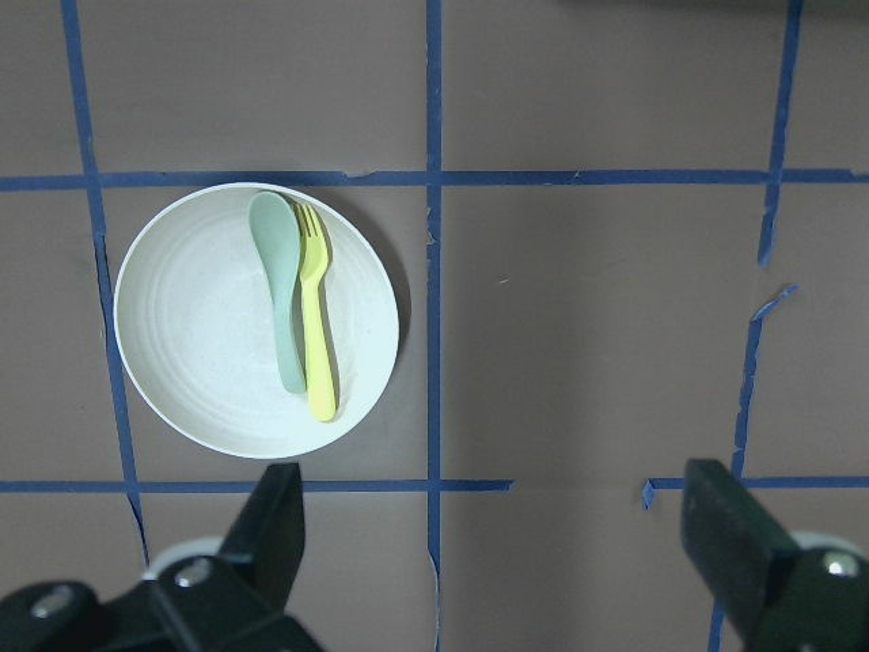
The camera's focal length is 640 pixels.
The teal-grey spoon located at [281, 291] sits 0.315 m from the gripper's fingertips.
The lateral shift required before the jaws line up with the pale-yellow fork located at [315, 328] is 0.111 m to the left.
